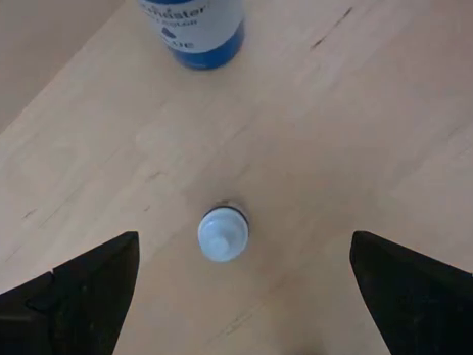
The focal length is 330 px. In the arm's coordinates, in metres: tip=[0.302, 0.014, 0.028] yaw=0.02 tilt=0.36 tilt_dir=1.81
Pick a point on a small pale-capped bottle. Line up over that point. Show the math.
Small pale-capped bottle: pixel (223, 234)
Going straight down, the gripper lands at: (234, 244)
Offset right in the image ≈ -0.004 m
Offset up in the image ≈ 0.003 m
Image right, in the arm's axes = (cos(yaw), sin(yaw)) = (cos(0.02), sin(0.02)) = (1.000, 0.020)
Image up, in the arm's axes = (-sin(yaw), cos(yaw)) = (-0.020, 1.000)
Move = offset right × image right + offset up × image up = -0.004 × (1.000, 0.020) + 0.003 × (-0.020, 1.000) = (-0.004, 0.003) m
New position = tip + move = (0.302, 0.014) + (-0.004, 0.003) = (0.298, 0.017) m
Distance to move = √((-0.004)² + 0.003²) = 0.005 m
Lined up already (within 0.02 m)? 0.005 < 0.02, so yes
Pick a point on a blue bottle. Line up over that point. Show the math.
Blue bottle: pixel (188, 29)
Going straight down, the gripper lands at: (234, 244)
Offset right in the image ≈ -0.015 m
Offset up in the image ≈ 0.069 m
Image right, in the arm's axes = (cos(yaw), sin(yaw)) = (cos(0.02), sin(0.02)) = (1.000, 0.020)
Image up, in the arm's axes = (-sin(yaw), cos(yaw)) = (-0.020, 1.000)
Move = offset right × image right + offset up × image up = -0.015 × (1.000, 0.020) + 0.069 × (-0.020, 1.000) = (-0.016, 0.069) m
New position = tip + move = (0.302, 0.014) + (-0.016, 0.069) = (0.286, 0.083) m
Distance to move = √((-0.016)² + 0.069²) = 0.071 m
Lined up already (within 0.02 m)? 0.071 ≥ 0.02, so no
